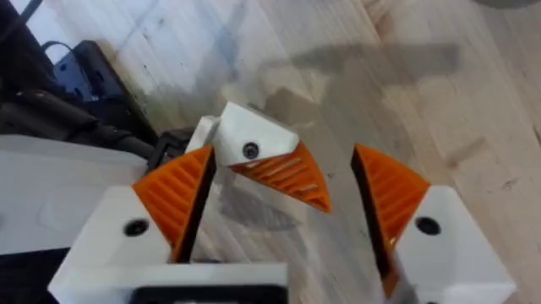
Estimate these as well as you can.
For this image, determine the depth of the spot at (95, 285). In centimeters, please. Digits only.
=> 9.5
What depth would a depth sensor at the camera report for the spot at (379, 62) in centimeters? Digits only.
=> 33.3
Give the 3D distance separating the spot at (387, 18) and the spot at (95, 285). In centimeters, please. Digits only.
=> 33.5
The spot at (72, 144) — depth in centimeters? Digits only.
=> 16.9
